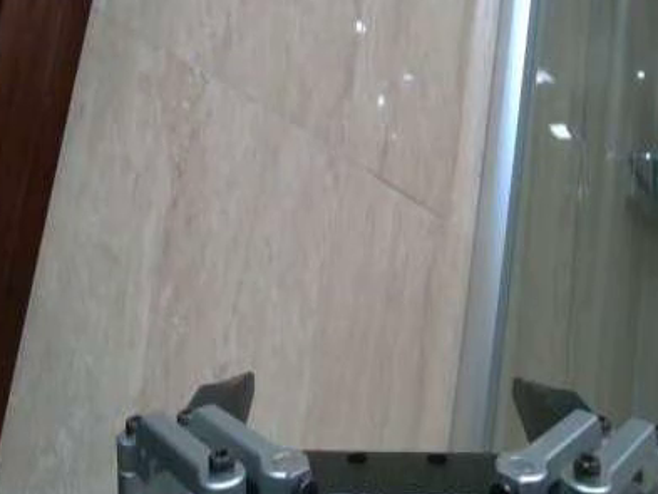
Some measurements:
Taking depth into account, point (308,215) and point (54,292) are twenty centimetres apart.
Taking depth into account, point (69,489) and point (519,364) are forty-eight centimetres apart.
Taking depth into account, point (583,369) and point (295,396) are thirty-four centimetres apart.
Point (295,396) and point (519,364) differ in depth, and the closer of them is point (295,396).
